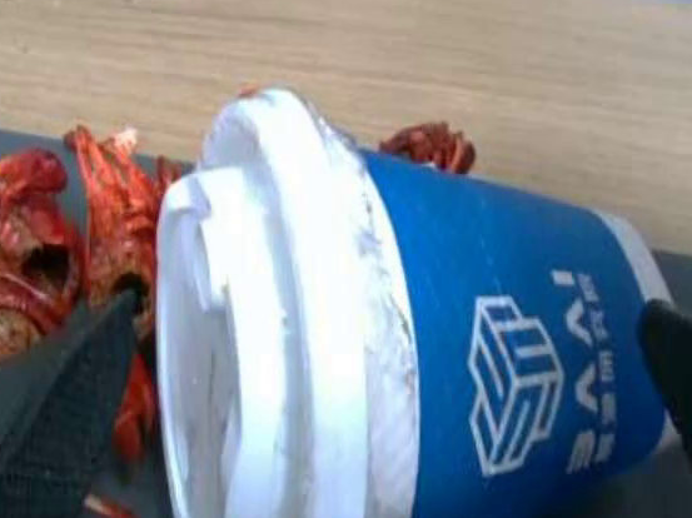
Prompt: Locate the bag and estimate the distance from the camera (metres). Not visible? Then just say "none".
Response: none

Prompt: What is the depth value of the spot at pixel (73, 452) (metres)?
Response: 0.094 metres.

Prompt: Any blue-white cup in view?
Response: Yes.

